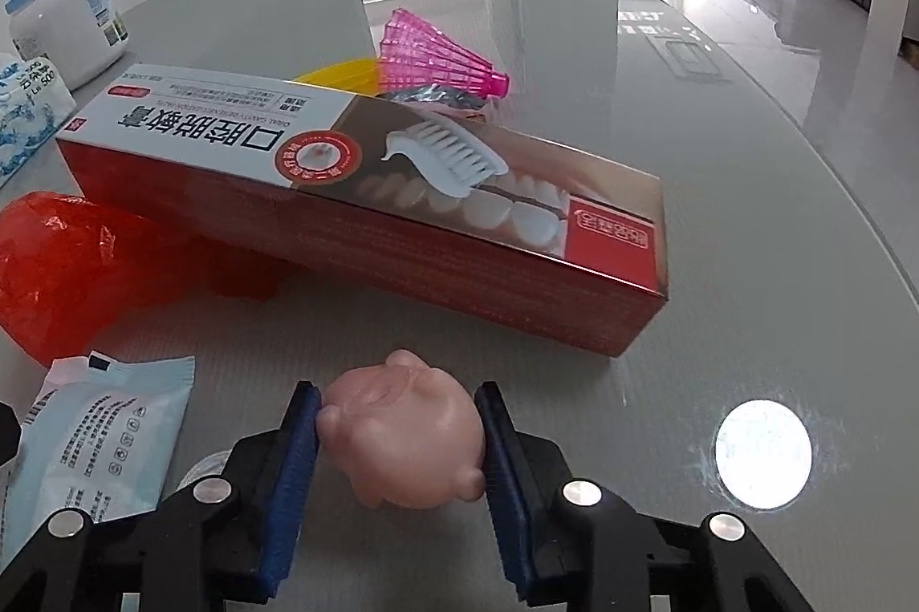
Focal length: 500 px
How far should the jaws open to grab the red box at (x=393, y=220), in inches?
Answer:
2.2 in
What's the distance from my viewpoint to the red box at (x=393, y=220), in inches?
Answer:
5.0 in
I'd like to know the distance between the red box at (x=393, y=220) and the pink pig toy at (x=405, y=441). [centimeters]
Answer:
5.7 cm
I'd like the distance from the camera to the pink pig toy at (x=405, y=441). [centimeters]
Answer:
9.4 cm
